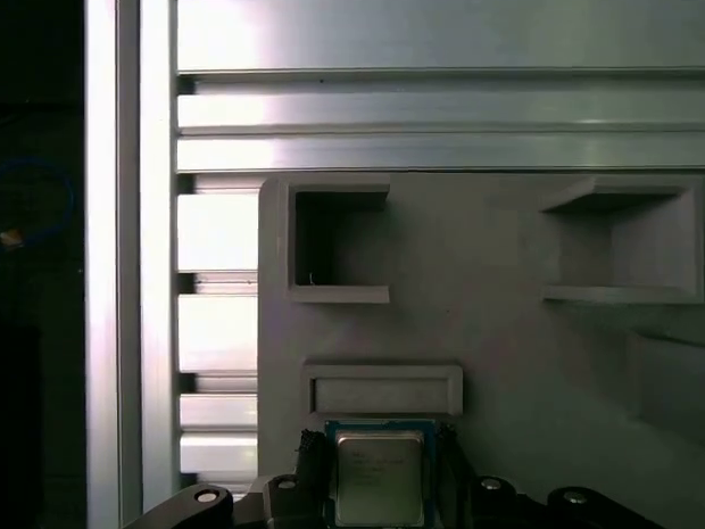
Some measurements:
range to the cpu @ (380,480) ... 13.9 cm
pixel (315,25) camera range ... 18.1 cm
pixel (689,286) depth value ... 13.2 cm
